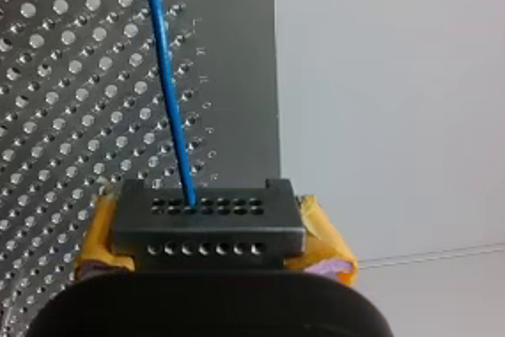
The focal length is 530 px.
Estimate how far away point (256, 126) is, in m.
0.378
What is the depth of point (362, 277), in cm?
129.4
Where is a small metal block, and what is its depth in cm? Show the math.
Position in the image: (240, 231)
Edges: (112, 224), (302, 224)
Apparent size = 302 - 112 = 190 px
Real size ≈ 4.3 cm
Depth = focal length · real size / apparent size = 530 · 4.3 / 190 = 12.0 cm
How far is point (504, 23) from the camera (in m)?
0.974
